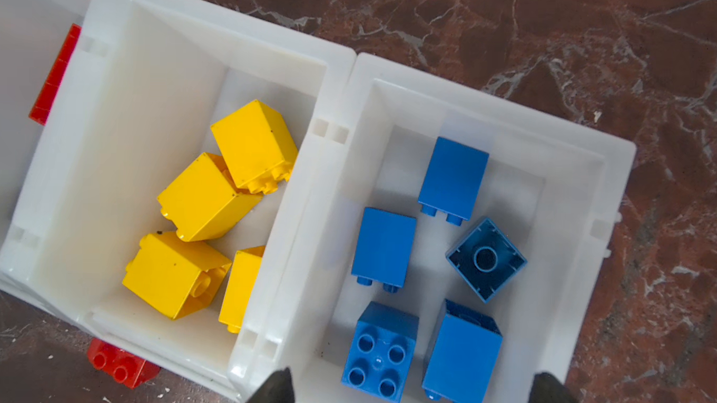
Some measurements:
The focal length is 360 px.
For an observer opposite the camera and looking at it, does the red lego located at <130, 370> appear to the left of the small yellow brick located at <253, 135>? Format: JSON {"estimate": "no"}
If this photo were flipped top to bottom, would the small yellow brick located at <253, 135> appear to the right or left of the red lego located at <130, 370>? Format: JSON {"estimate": "right"}
